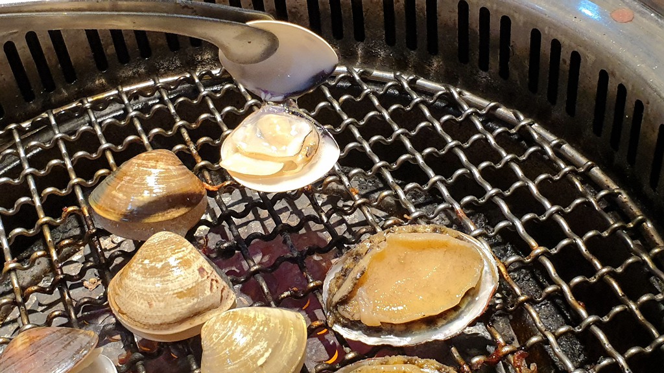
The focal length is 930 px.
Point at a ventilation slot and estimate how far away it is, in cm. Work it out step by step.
Location: (600, 102)
Endpoints: (597, 135), (604, 70)
Apparent size = √((604 - 597)² + (135 - 70)²) = 65 px
Physical size ≈ 3.5 cm
Distance = focal length · physical size / apparent size = 930 · 3.5 / 65 = 50.1 cm
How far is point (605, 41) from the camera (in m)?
0.475
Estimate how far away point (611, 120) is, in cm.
48.4
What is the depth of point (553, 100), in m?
0.516
